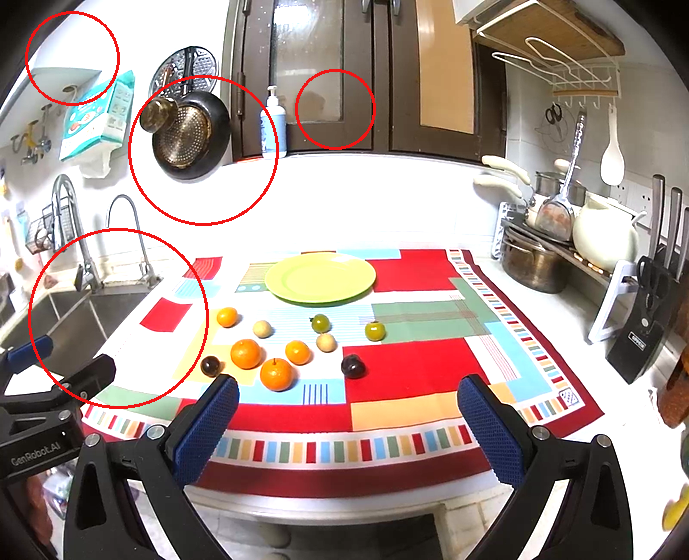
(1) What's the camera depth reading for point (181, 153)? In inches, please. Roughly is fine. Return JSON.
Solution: {"answer_in": 18}
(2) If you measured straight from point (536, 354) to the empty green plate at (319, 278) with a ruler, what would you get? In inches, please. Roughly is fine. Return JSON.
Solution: {"answer_in": 17}
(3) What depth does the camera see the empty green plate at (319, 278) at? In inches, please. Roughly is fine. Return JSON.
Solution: {"answer_in": 21}
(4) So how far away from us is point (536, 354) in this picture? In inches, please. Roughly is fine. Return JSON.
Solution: {"answer_in": 13}
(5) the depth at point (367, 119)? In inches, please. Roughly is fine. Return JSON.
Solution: {"answer_in": 22}
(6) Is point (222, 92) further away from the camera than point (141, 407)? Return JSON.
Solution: {"answer": true}
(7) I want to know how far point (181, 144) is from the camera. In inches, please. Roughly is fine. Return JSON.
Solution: {"answer_in": 18}
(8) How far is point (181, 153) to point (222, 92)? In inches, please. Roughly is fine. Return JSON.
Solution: {"answer_in": 7}
